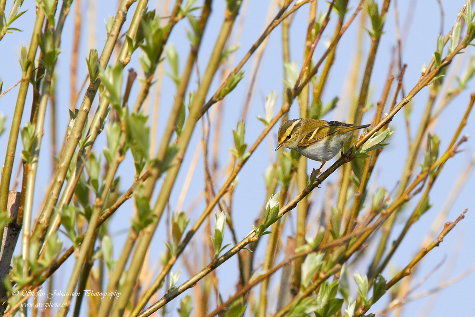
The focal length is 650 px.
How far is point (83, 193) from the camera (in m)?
0.404
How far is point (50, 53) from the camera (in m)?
0.437
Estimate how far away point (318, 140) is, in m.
0.685
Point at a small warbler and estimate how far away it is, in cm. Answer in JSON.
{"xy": [315, 137], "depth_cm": 69.6}
